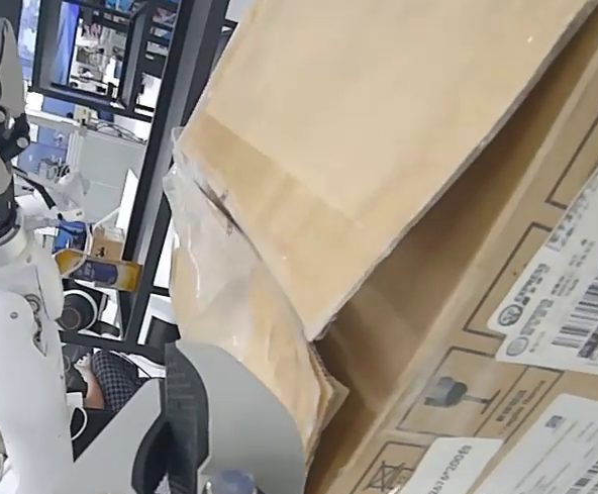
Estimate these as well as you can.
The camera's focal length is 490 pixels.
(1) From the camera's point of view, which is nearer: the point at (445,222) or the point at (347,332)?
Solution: the point at (445,222)
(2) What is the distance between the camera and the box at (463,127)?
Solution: approximately 14.1 centimetres
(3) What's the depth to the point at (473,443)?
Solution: approximately 17.7 centimetres
